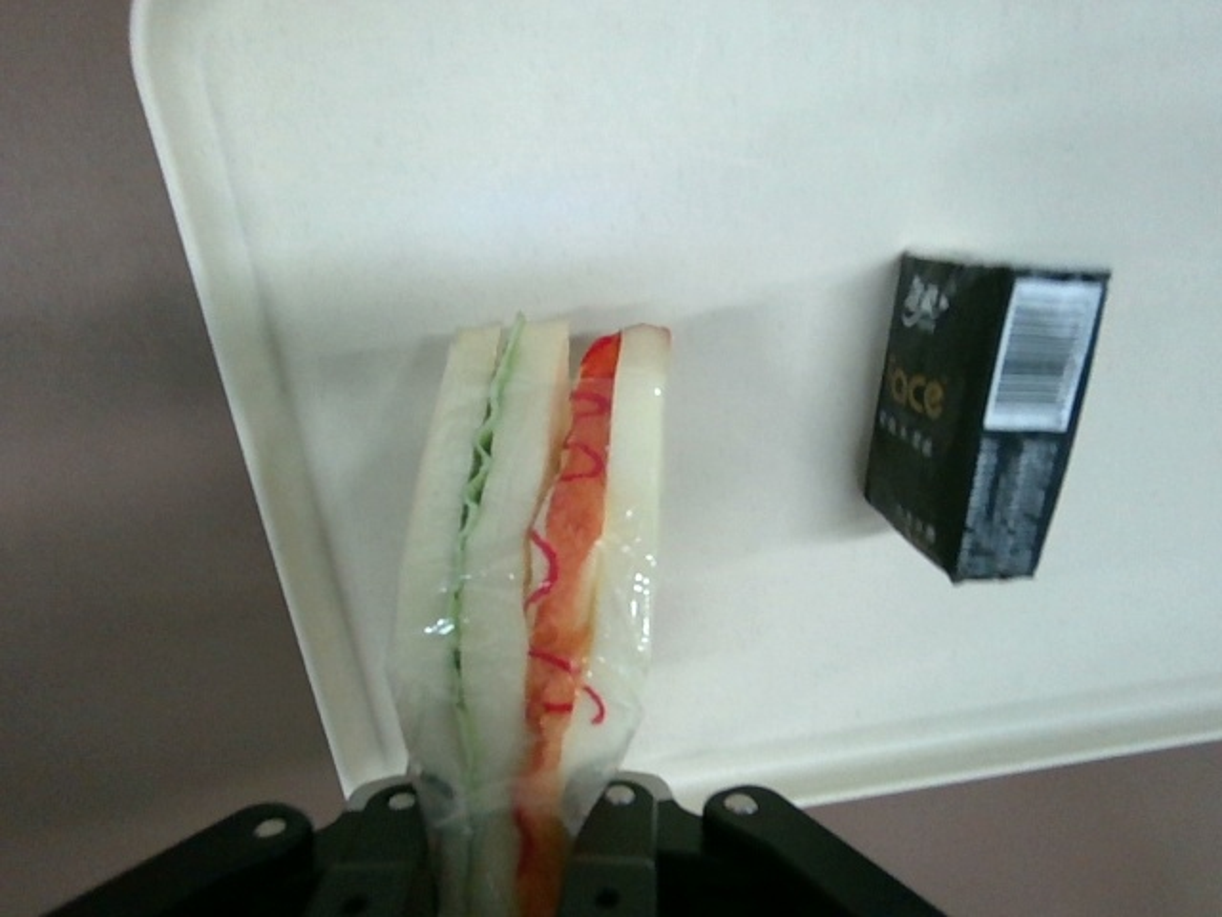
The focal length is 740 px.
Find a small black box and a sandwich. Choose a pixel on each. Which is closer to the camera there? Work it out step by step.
Small black box: pixel (982, 411), depth ≈ 17.3 cm
Sandwich: pixel (537, 574), depth ≈ 12.4 cm
Compare the depths: 12.4 < 17.3
Closer to the camera: sandwich
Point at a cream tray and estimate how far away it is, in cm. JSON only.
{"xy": [764, 193], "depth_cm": 19.8}
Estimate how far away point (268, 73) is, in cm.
17.7
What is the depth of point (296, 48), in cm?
17.6
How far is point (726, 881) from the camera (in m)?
0.104
